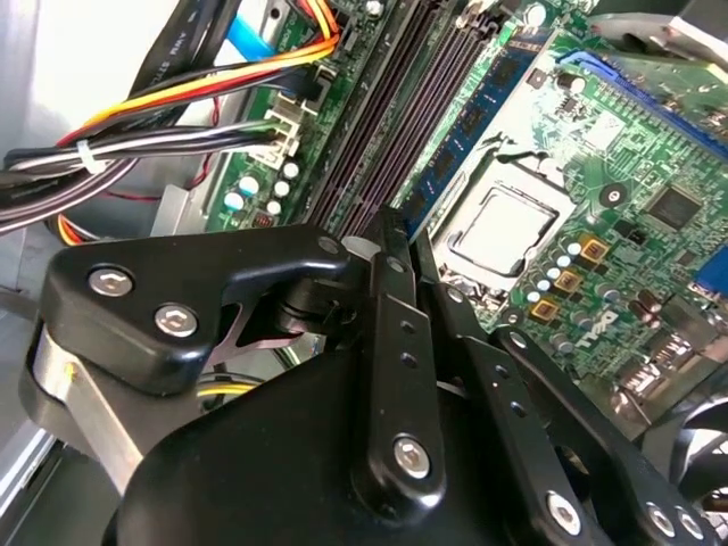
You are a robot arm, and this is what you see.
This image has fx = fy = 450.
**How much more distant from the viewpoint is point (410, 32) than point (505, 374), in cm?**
6.2 centimetres

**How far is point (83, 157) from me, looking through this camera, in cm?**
12.5 centimetres

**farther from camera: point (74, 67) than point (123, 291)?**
Yes

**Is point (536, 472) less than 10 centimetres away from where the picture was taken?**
Yes

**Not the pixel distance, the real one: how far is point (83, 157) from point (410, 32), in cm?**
11.3 centimetres

